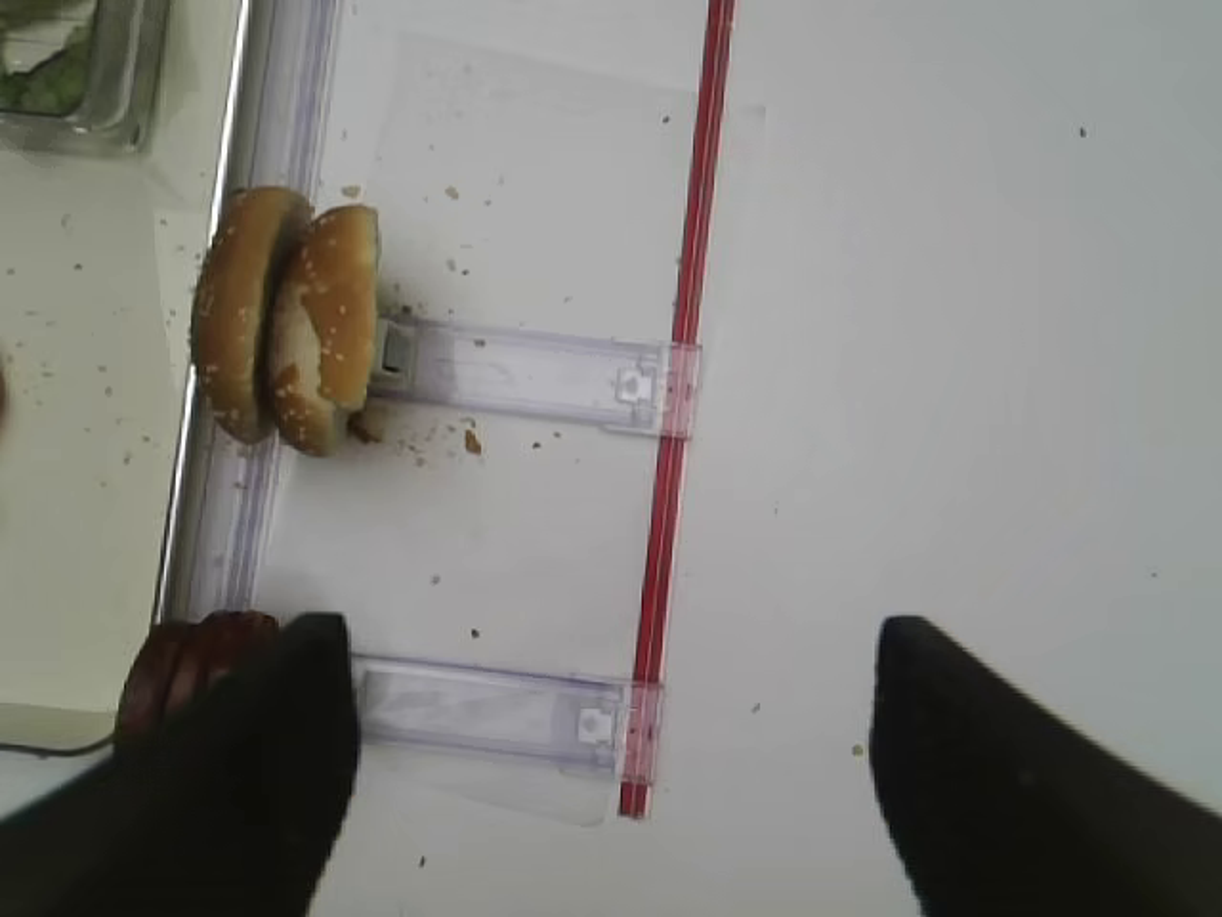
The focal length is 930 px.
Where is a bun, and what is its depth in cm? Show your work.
Location: (260, 228)
Edges: (221, 424), (265, 187)
Size in the image = √((265 - 221)² + (424 - 187)²) = 241 px
Real size ≈ 7.7 cm
Distance = focal length · real size / size in the image = 930 · 7.7 / 241 = 29.7 cm
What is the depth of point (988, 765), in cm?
8.7
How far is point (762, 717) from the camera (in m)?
0.368
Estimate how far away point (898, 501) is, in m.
0.376
